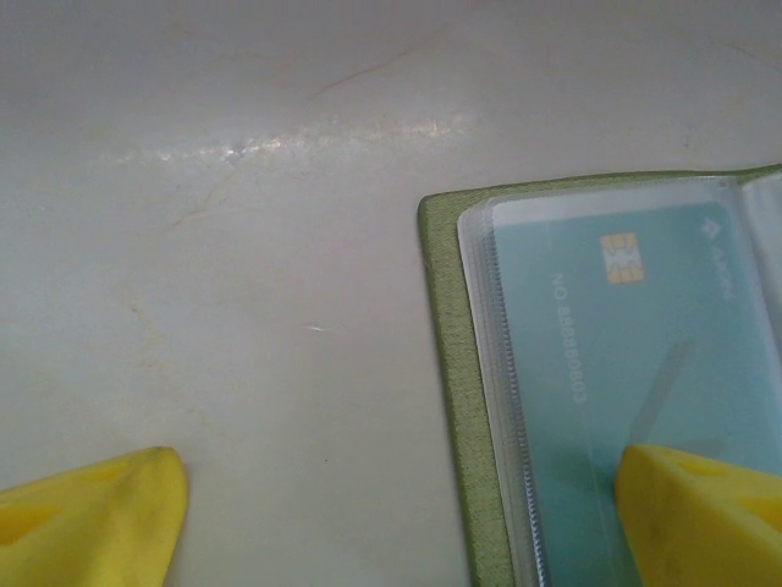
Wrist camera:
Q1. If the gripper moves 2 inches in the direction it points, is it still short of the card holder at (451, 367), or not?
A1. no

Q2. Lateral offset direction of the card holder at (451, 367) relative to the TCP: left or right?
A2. Compared with the jaws, the card holder at (451, 367) is off to the right.

